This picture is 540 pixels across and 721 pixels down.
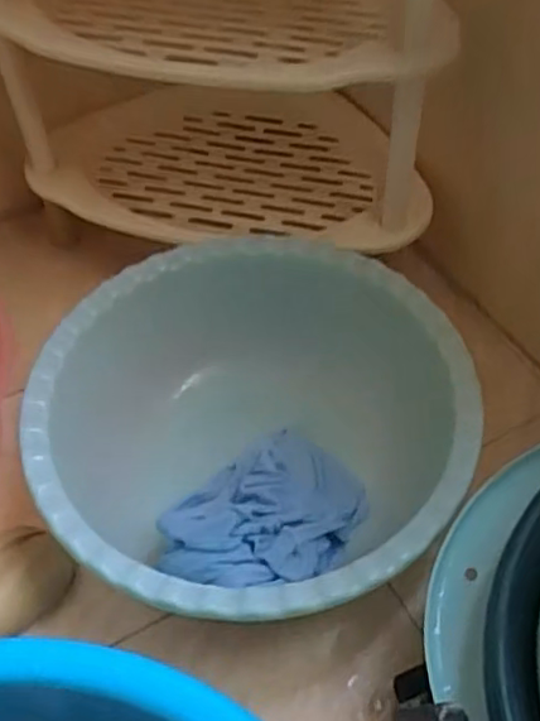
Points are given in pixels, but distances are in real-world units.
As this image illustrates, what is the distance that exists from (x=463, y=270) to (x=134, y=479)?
433mm

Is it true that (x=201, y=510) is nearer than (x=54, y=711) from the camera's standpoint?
No

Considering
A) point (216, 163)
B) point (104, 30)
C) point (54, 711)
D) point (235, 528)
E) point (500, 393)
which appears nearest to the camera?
point (54, 711)

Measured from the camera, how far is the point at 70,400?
0.68m

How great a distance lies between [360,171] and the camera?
883 millimetres

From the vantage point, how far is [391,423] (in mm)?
725

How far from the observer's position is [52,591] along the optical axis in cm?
63.2

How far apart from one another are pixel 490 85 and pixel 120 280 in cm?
40.9

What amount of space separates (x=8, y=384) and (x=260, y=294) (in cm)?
29.2

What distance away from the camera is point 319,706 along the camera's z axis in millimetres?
587

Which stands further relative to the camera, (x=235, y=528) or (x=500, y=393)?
(x=500, y=393)

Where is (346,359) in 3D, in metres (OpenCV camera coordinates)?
(0.077, -0.001, 0.741)

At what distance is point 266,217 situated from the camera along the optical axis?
2.742 feet

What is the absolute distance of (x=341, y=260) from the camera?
714 mm

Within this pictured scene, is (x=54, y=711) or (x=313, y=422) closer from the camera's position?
(x=54, y=711)

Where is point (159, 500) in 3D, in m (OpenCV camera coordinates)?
(-0.105, 0.133, 0.706)

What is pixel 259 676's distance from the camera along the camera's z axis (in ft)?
1.97

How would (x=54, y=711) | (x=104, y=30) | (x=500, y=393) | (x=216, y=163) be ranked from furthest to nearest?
(x=216, y=163) > (x=500, y=393) > (x=104, y=30) > (x=54, y=711)

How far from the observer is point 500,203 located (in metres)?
0.79

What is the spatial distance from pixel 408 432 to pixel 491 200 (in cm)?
27.8

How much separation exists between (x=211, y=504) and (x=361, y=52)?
1.322 feet

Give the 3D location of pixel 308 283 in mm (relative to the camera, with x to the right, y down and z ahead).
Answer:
(38, -76, 725)

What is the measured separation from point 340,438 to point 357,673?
22.6 centimetres
